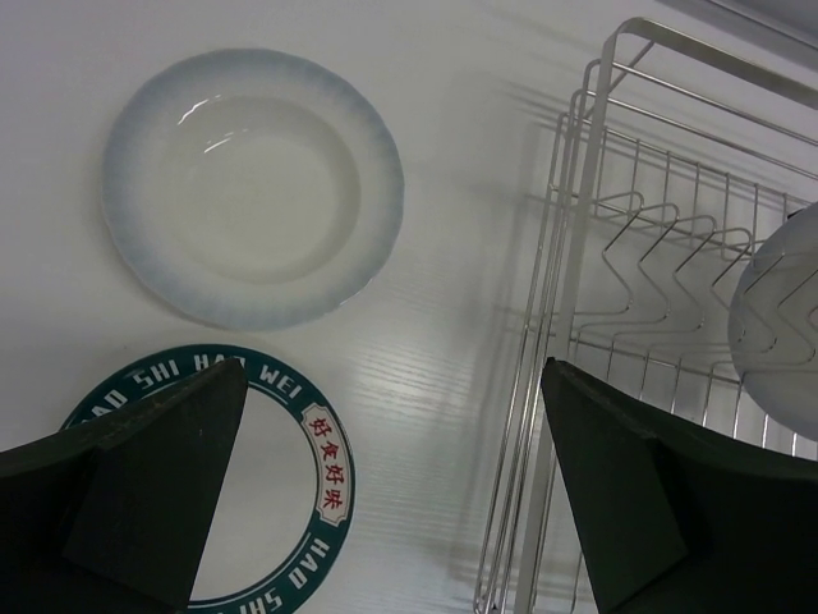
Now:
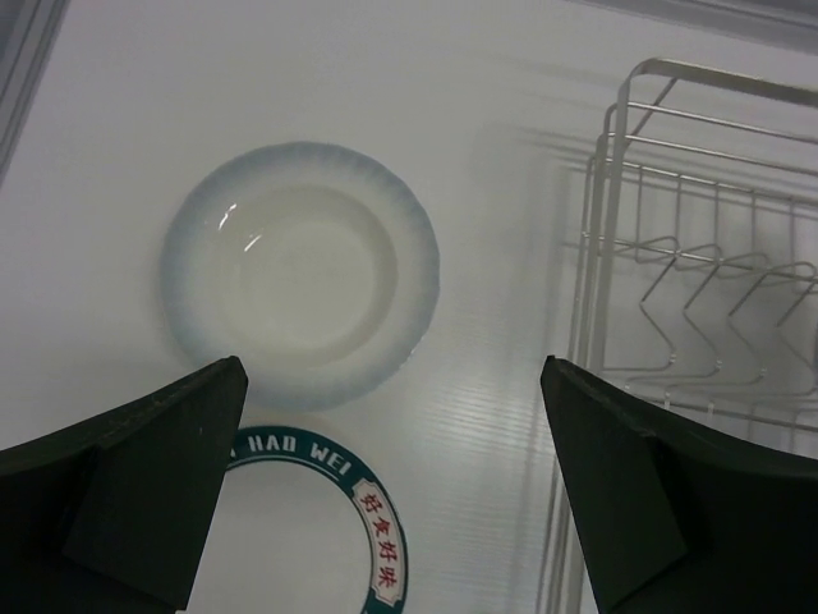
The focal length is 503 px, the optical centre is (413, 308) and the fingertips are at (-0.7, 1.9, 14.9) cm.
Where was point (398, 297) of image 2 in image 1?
[360, 223]
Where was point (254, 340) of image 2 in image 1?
[204, 254]
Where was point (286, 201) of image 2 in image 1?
[247, 111]
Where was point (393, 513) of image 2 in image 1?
[342, 437]
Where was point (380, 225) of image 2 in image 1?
[345, 149]
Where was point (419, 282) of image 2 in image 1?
[382, 211]
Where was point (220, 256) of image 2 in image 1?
[170, 160]
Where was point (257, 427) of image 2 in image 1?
[205, 345]
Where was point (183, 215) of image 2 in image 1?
[130, 110]
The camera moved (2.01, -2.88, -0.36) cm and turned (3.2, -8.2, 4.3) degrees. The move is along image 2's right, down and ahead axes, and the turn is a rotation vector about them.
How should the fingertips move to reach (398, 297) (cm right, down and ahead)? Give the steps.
Match in image 1: (360, 223)
Lens distortion: small
Corrected for the turn = (360, 223) rotated by (-3.2, 8.2, -4.3) degrees = (427, 254)
Disparity in y = 254 - 297 = -43 px
Pixels from centre = 254 - 308 = -54 px
Depth = (focal length * move down - pixels from centre * move ahead) / disparity = (503 * (-2.88) - (-54) * (-0.36)) / (-43) = (-1448.64 - 19.44) / (-43) = -1468.08 / (-43) = 34.1 cm
Right of the camera = (x - centre x) * depth / focal length = (398 - 413) * 34.1 / 503 = -1.0 cm
Down from the camera = (y - centre y) * depth / focal length = (297 - 308) * 34.1 / 503 = -0.7 cm
From the fingertips = (right, down, depth) - fingertips = (-1.0, -0.7, 34.1) - (-0.7, 1.9, 14.9) = (-0.3, -2.6, 19.2) cm
Would the fingertips close on that exact spot? no
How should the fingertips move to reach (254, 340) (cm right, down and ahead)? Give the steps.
Match in image 1: (204, 254)
Lens distortion: small
Corrected for the turn = (204, 254) rotated by (-3.2, 8.2, -4.3) degrees = (283, 297)
Disparity in y = 297 - 340 = -43 px
Pixels from centre = 297 - 308 = -11 px
Depth = (focal length * move down - pixels from centre * move ahead) / disparity = (503 * (-2.88) - (-11) * (-0.36)) / (-43) = (-1448.64 - 3.96) / (-43) = -1452.6 / (-43) = 33.8 cm
Right of the camera = (x - centre x) * depth / focal length = (254 - 413) * 33.8 / 503 = -10.7 cm
Down from the camera = (y - centre y) * depth / focal length = (340 - 308) * 33.8 / 503 = 2.2 cm
From the fingertips = (right, down, depth) - fingertips = (-10.7, 2.2, 33.8) - (-0.7, 1.9, 14.9) = (-10.0, 0.3, 18.9) cm
Would the fingertips close on that exact spot? no
